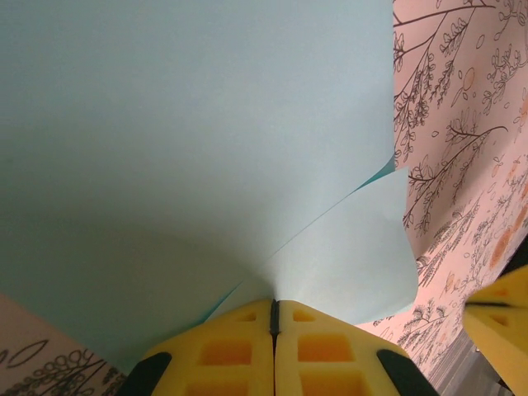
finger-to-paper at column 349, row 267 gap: 35 mm.
